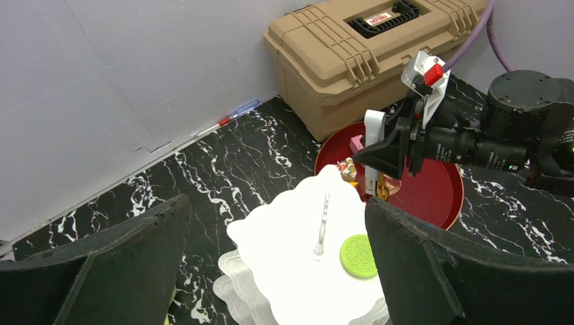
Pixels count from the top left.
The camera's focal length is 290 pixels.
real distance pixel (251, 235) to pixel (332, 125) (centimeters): 40.2
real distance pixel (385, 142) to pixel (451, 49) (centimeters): 42.5
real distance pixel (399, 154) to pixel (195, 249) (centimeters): 41.6
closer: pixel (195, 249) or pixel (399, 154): pixel (399, 154)
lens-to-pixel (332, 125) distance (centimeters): 64.9
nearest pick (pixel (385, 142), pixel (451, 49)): pixel (385, 142)
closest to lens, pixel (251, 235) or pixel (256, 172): pixel (251, 235)
